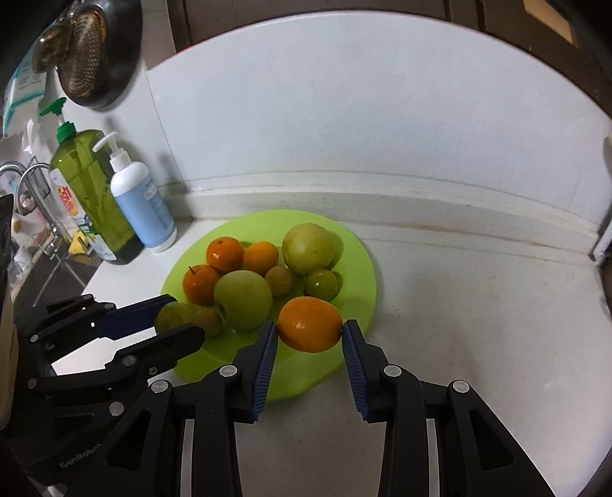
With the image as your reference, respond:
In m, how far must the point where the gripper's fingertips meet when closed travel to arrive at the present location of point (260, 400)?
0.06

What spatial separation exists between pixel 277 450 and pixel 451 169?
319mm

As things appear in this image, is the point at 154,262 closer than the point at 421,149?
No

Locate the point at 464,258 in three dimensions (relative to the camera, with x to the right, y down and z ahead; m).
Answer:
(0.181, -0.005, 0.232)

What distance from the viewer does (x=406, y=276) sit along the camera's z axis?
0.743ft

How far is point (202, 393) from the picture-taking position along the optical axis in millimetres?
64

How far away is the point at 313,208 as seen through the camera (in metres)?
0.29

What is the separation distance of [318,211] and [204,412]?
26.1 cm

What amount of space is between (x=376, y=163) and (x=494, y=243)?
0.19 m

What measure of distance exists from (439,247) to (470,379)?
6.06 inches

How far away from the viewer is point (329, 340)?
0.381 feet

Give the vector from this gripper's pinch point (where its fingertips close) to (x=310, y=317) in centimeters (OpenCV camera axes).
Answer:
(0.0, -0.9, -1.3)

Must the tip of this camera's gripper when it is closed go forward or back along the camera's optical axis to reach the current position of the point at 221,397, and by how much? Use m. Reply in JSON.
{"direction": "back", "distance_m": 0.065}

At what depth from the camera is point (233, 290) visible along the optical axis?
0.18 metres

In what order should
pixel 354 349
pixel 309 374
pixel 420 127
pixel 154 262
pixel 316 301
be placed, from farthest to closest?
pixel 154 262
pixel 420 127
pixel 309 374
pixel 316 301
pixel 354 349

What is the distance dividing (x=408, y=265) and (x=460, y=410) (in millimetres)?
197

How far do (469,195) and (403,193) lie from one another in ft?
0.28

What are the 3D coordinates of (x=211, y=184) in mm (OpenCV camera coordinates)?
(-140, -112, 305)

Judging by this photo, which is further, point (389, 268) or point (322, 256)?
point (389, 268)

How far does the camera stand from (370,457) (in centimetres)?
12.2

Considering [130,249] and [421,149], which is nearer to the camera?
[421,149]

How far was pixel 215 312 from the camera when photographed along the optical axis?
0.20m

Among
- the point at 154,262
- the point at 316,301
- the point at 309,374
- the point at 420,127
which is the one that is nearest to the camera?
the point at 316,301

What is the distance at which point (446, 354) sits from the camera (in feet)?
0.54

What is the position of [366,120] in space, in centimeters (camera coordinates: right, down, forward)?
(5.9, -14.6, 20.5)

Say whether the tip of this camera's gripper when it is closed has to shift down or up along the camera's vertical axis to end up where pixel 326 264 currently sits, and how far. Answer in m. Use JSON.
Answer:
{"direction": "up", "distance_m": 0.035}

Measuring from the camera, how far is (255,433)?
143mm
